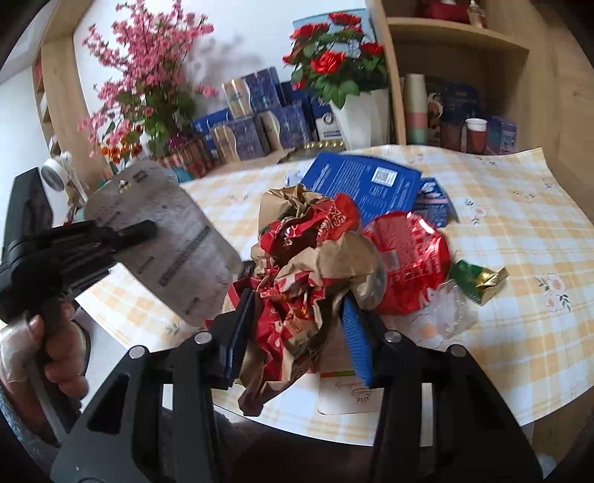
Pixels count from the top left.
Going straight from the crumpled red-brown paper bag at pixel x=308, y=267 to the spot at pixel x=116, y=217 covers one hundred seventy-eight millimetres.
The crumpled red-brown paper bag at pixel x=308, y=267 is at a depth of ninety-four millimetres.
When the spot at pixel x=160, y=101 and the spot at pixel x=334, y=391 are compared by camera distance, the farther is the spot at pixel x=160, y=101.
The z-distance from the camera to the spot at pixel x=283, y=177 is five hundred thirty-four millimetres.
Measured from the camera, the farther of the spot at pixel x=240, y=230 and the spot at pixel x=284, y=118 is the spot at pixel x=284, y=118.
